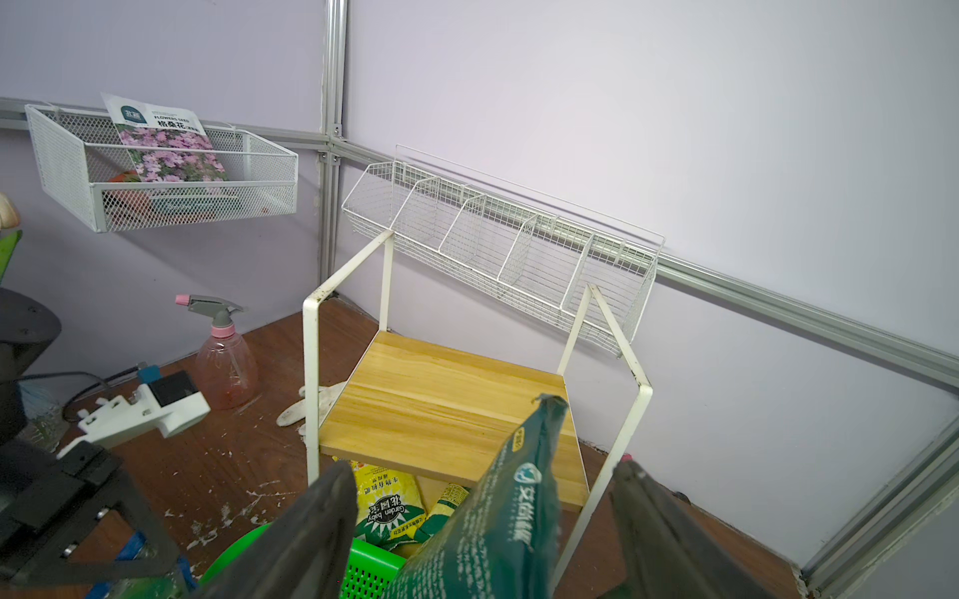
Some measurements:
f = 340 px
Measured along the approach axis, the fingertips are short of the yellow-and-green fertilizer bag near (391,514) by 8.0 inches.
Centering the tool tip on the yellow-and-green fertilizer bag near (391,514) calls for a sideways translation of 4.7 inches to the left.
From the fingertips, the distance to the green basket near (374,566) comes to 14.1 inches.
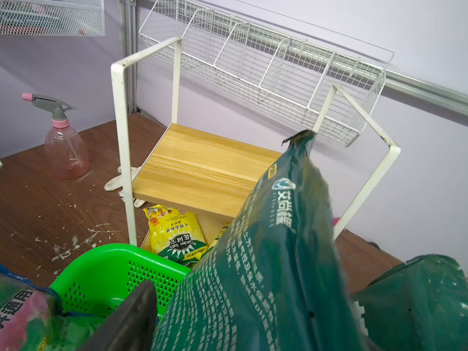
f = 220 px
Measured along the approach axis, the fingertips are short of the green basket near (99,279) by 6.6 inches.
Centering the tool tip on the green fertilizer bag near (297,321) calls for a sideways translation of 0.8 inches to the right.
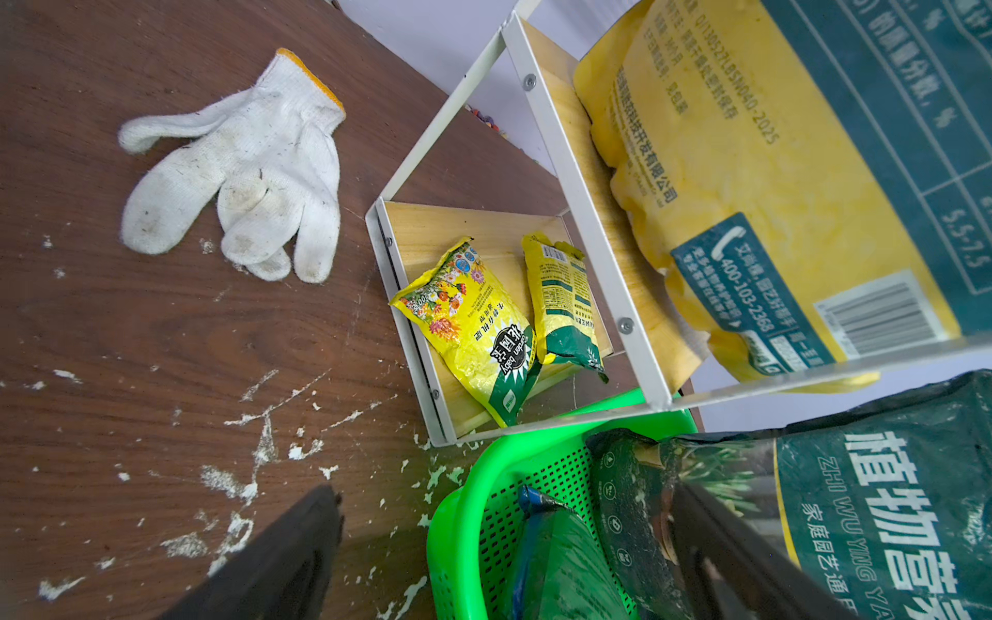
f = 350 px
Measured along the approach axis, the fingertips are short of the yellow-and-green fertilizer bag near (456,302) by 7.5 inches.
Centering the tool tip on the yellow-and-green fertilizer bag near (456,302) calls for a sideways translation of 1.4 inches to the left.
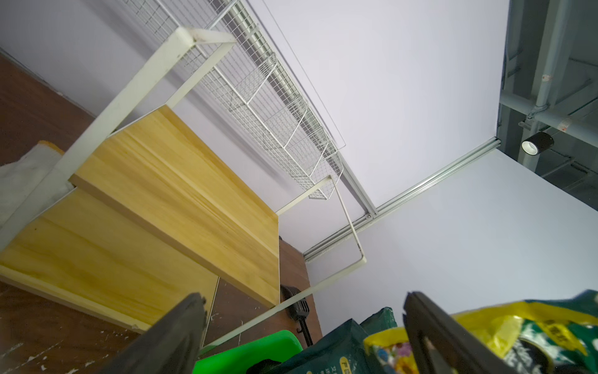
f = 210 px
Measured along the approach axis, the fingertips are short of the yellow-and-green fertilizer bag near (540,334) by 0.7 inches.
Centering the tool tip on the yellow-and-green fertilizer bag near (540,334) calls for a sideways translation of 6.1 inches to the right.
